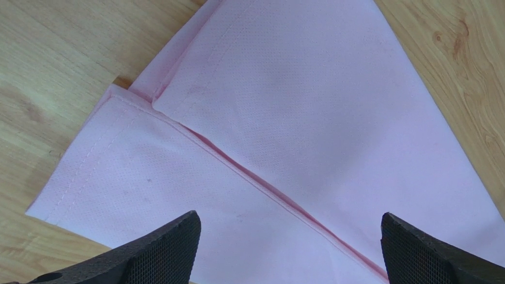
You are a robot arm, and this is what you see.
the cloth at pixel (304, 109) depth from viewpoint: 210 mm
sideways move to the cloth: 9 mm right
